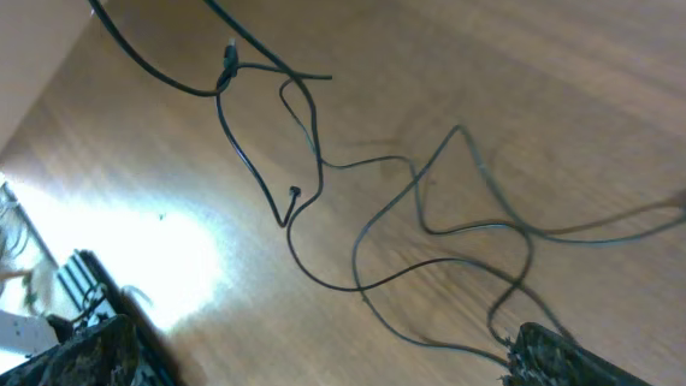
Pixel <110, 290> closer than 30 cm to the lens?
No
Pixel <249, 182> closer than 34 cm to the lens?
No
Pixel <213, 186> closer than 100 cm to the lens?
Yes
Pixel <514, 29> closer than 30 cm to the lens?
No
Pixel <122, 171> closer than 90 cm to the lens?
Yes
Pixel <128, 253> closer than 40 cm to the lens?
No
